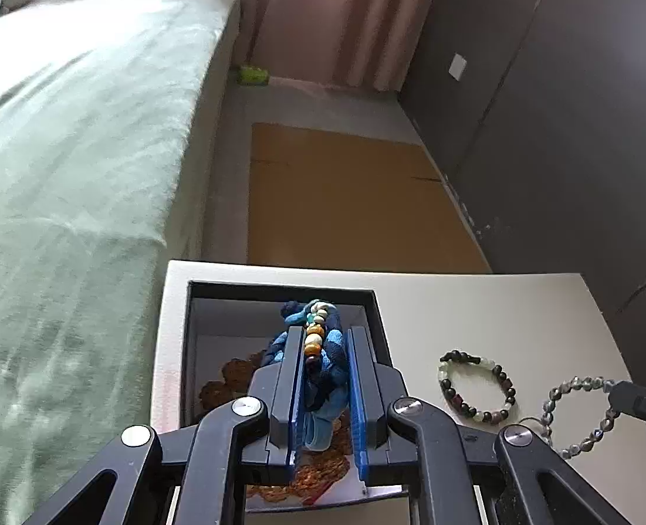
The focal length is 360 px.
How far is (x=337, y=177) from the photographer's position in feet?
3.657

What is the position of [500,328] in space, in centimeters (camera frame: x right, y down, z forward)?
(15.7, 6.0, 29.0)

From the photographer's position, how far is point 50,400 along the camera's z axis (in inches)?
6.45

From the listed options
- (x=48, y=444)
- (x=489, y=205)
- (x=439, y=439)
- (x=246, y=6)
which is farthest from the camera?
(x=246, y=6)

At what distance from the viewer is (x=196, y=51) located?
0.545 meters

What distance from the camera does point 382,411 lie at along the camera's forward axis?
8.2 centimetres

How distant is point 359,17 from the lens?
1247mm

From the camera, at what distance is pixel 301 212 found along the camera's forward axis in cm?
98.0

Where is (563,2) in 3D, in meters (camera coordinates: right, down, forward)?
(0.652, -0.688, 0.617)

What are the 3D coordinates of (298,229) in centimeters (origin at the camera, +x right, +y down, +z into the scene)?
(-6.4, -8.5, 93.8)

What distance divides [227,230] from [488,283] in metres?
0.692

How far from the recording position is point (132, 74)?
1.446 feet

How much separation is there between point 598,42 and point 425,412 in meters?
0.966

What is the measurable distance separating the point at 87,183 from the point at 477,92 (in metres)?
1.185

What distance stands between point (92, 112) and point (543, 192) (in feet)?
3.209

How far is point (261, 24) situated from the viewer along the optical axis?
1.250m

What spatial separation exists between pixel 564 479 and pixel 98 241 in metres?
0.307

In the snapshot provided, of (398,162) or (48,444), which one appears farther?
(398,162)

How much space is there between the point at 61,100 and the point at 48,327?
36.1cm

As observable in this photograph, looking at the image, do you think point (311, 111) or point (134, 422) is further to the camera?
point (311, 111)

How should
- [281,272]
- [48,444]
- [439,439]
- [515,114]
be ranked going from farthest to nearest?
[515,114], [281,272], [48,444], [439,439]

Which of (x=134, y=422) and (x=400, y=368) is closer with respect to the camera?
(x=134, y=422)

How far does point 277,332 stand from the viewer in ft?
0.727
